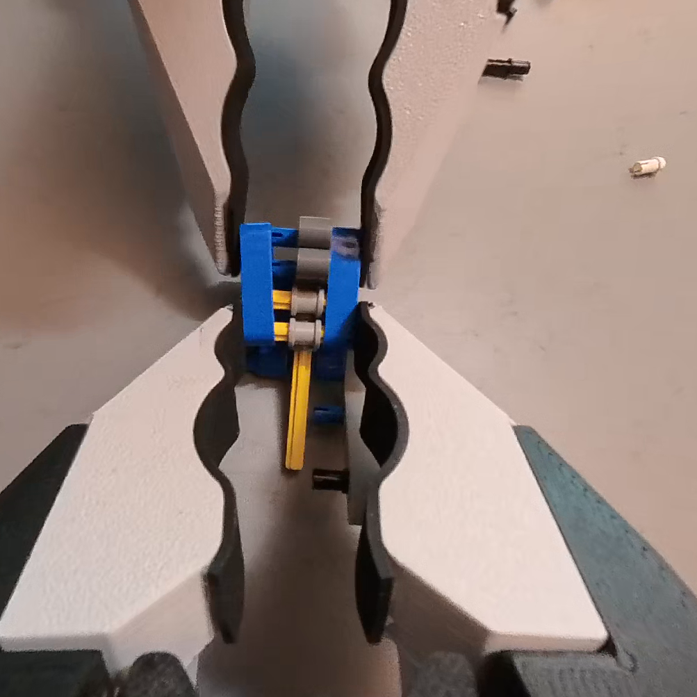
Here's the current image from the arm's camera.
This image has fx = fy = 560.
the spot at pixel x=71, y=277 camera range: 155 mm.
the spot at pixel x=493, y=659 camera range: 64 mm.
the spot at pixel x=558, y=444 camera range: 174 mm.
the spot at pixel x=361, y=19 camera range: 220 mm.
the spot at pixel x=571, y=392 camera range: 182 mm.
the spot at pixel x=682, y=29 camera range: 262 mm.
